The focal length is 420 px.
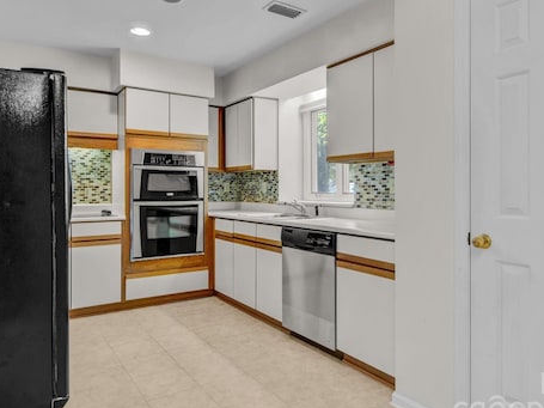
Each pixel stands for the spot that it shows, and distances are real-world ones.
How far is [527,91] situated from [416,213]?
75 cm

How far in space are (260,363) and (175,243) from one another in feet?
6.26

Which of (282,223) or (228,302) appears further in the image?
(228,302)

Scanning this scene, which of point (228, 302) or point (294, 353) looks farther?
point (228, 302)

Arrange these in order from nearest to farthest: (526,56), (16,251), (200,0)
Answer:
1. (526,56)
2. (16,251)
3. (200,0)

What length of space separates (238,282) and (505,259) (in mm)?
2724

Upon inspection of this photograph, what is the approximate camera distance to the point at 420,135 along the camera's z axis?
2.05 meters

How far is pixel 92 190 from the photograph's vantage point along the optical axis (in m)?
4.37

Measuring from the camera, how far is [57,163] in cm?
223

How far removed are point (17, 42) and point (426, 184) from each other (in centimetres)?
376

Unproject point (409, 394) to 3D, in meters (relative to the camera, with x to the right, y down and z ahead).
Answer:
(0.71, 0.97, 2.15)

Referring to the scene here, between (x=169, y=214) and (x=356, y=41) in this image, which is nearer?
(x=356, y=41)

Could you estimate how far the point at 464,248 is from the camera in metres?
1.85

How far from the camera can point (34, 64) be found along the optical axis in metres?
3.85

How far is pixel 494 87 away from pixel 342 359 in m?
1.94

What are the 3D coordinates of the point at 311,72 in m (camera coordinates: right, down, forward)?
(0.34, -1.13, 3.52)

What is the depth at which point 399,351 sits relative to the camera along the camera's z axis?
2.22 m

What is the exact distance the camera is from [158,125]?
167 inches

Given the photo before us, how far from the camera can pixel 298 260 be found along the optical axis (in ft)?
10.4

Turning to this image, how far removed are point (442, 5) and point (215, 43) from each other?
2358 millimetres

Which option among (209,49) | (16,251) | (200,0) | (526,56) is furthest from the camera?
(209,49)

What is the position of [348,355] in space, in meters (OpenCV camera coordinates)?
(0.50, 0.98, 2.72)

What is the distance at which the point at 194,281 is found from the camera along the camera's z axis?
446 centimetres
